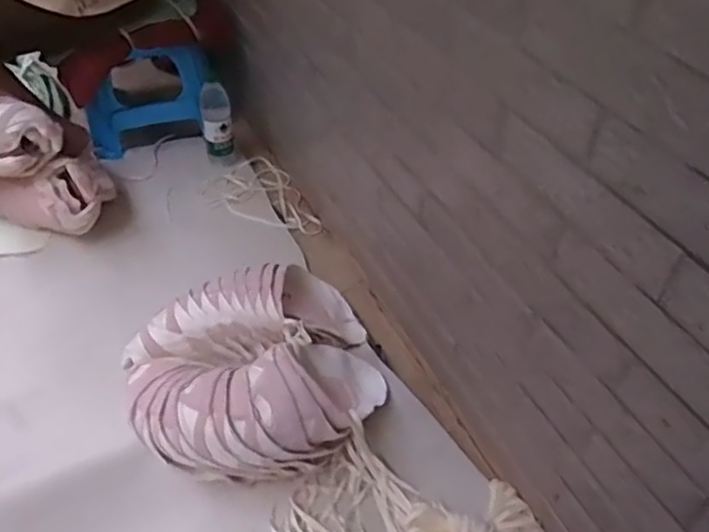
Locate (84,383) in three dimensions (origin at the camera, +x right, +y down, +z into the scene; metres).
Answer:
(-0.477, 0.207, 1.132)

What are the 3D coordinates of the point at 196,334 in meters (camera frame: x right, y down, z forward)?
(-0.246, 0.107, 0.998)

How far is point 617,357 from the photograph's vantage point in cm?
63.0

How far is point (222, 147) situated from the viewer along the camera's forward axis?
1458mm

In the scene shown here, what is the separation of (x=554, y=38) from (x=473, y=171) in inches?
8.05

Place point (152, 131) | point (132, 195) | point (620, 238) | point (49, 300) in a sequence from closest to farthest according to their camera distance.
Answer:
point (620, 238), point (49, 300), point (132, 195), point (152, 131)

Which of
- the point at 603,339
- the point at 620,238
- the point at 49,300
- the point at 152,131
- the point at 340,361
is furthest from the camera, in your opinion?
the point at 152,131

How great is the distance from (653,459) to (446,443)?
0.400 m

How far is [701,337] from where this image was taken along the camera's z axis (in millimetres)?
527

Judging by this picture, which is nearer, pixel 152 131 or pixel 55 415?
pixel 55 415

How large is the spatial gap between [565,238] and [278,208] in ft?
2.726

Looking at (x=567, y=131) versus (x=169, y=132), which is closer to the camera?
(x=567, y=131)

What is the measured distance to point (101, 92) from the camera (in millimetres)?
1422

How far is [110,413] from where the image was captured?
40.37 inches

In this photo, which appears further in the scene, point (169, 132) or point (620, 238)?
point (169, 132)

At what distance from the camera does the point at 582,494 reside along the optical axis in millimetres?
767

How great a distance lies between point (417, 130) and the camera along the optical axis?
0.852 metres

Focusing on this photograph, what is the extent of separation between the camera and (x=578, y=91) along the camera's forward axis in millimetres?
570

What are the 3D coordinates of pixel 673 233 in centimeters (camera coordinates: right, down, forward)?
(25.9, -2.7, 52.2)

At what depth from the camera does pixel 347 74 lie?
1.042 metres

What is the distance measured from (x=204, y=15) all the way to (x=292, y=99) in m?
0.462

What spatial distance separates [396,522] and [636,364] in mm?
453

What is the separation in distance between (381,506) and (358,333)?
11.28 inches
